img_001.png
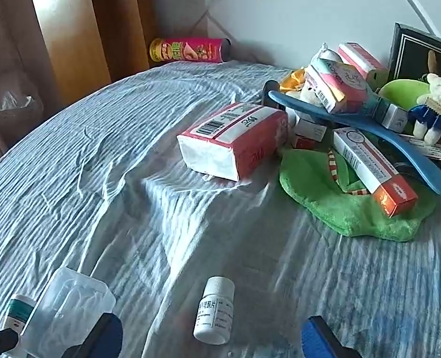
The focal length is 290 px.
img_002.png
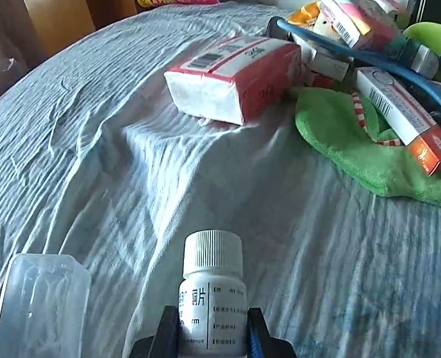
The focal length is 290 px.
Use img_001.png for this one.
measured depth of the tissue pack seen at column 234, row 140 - 12.3 inches.
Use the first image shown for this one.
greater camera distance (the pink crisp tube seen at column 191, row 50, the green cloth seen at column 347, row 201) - The pink crisp tube.
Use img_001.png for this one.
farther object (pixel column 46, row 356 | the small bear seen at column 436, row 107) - The small bear seen at column 436, row 107.
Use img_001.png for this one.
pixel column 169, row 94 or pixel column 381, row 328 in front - Pixel column 381, row 328.
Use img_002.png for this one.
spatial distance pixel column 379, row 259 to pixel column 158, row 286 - 6.0 inches.
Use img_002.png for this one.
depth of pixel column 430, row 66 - 10.3 inches.
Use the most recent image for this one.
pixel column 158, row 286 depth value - 6.2 inches.
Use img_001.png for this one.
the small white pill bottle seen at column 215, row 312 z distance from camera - 7.9 inches.
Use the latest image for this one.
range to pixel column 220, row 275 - 4.2 inches.
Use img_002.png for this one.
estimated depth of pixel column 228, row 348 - 3.6 inches.
